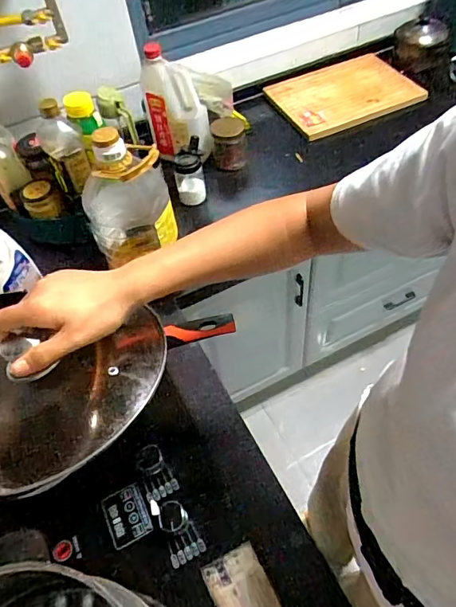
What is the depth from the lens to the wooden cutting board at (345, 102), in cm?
126.1
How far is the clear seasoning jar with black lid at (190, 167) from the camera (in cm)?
103.2
